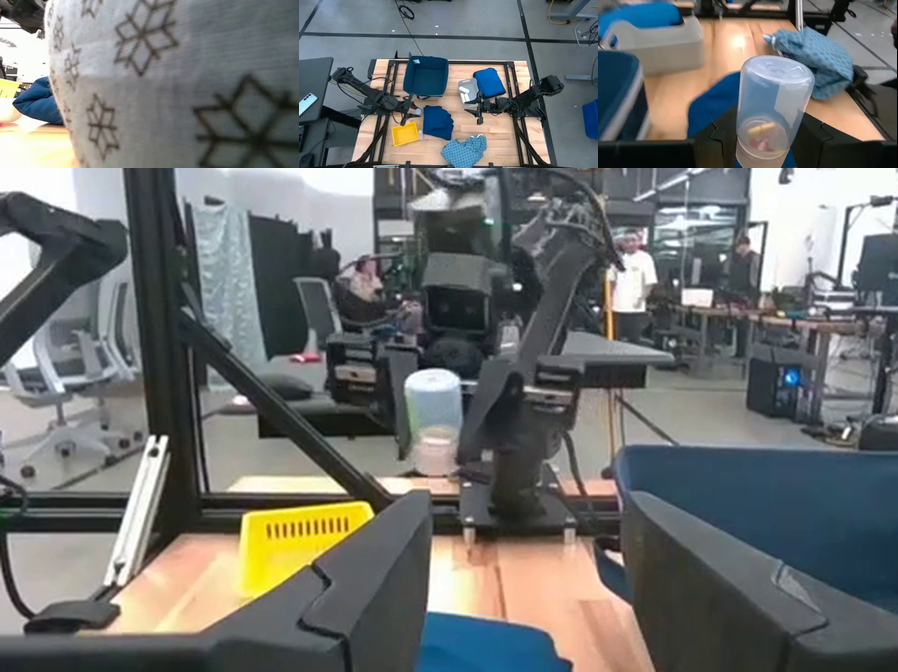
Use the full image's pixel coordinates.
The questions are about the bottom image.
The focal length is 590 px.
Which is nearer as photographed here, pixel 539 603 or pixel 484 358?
pixel 484 358

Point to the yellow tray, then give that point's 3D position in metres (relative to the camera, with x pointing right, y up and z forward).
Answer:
[306,536], at (-0.133, -0.110, 0.567)

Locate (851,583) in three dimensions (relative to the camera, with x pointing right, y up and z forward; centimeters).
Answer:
(34.5, -14.0, 48.6)

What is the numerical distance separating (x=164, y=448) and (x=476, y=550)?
1.091ft

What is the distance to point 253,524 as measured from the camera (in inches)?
21.57

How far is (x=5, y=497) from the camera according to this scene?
683 millimetres

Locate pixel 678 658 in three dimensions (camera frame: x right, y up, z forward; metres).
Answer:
(0.033, -0.035, 0.084)

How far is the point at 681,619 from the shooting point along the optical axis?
82mm

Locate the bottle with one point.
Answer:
(433, 420)

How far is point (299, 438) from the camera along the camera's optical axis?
2.023ft

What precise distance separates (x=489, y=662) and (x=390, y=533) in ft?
0.89

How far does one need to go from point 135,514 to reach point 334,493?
20.8 cm

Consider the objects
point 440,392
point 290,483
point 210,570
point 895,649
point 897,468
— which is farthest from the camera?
point 290,483

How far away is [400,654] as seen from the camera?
79 millimetres

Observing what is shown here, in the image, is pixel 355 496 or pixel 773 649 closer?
pixel 773 649

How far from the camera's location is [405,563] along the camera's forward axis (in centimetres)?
8.0

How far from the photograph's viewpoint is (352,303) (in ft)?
12.83

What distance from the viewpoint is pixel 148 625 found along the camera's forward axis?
48.0cm

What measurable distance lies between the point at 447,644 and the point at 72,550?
51.0cm
